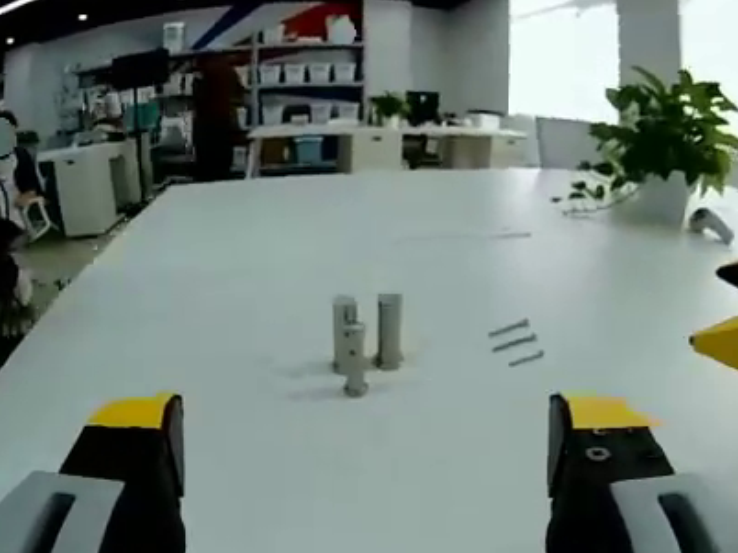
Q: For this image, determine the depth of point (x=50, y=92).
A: ~3.813 m
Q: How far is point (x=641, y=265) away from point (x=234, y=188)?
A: ~0.941 m
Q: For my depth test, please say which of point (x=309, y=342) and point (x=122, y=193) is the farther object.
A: point (x=122, y=193)
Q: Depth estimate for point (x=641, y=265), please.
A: ~0.509 m
